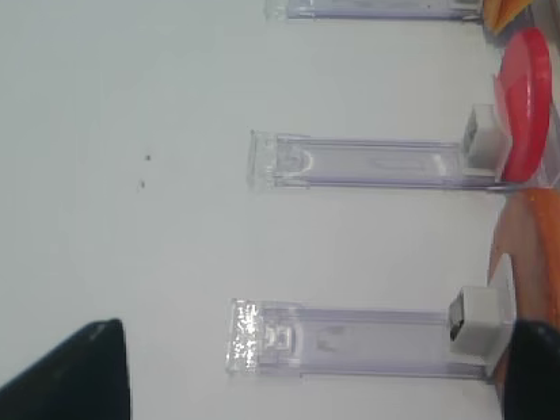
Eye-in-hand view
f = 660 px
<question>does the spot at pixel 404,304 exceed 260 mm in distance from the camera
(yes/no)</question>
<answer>Yes.</answer>
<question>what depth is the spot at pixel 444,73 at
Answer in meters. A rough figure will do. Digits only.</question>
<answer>0.44</answer>
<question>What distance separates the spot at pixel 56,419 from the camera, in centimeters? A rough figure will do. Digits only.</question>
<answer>9</answer>
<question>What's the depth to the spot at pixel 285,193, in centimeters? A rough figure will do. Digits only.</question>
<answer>39</answer>
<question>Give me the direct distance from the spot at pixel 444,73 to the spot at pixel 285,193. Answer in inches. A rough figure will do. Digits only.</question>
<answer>6</answer>
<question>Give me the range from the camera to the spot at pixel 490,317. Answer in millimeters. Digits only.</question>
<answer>292</answer>
